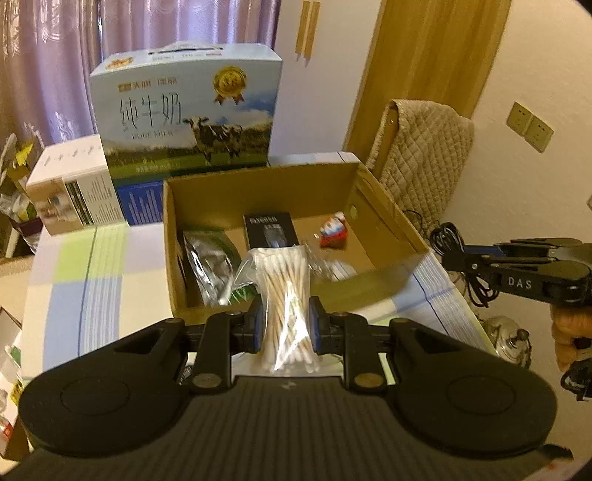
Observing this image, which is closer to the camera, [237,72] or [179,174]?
[237,72]

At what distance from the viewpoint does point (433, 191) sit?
2.881 feet

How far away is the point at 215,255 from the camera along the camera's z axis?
399mm

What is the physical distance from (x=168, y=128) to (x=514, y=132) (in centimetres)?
95.6

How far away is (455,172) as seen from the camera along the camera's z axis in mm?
855

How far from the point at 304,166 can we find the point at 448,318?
375mm

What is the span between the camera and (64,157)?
36.9cm

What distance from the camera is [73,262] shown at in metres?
0.383

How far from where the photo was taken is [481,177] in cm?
79.6

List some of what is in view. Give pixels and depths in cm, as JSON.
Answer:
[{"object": "blue milk carton", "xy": [185, 111], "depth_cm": 34.6}, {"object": "open cardboard box", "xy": [385, 207], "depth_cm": 42.6}, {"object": "white carton", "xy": [70, 189], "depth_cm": 36.0}, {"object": "silvery-green packet", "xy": [209, 266], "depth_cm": 39.3}, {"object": "checked tablecloth", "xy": [89, 281], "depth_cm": 37.0}, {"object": "black product box", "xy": [270, 231], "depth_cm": 44.4}]

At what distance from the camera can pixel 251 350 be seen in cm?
10.0

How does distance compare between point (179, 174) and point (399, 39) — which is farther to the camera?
point (399, 39)

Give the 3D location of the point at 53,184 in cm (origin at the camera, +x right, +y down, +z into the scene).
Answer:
(-40.0, -8.4, 33.6)

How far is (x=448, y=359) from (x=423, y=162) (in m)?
0.850

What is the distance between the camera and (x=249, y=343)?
99 millimetres

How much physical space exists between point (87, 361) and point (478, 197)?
3.559 ft

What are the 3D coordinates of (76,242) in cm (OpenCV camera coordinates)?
(-40.2, 1.7, 41.0)

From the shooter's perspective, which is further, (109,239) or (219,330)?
(109,239)
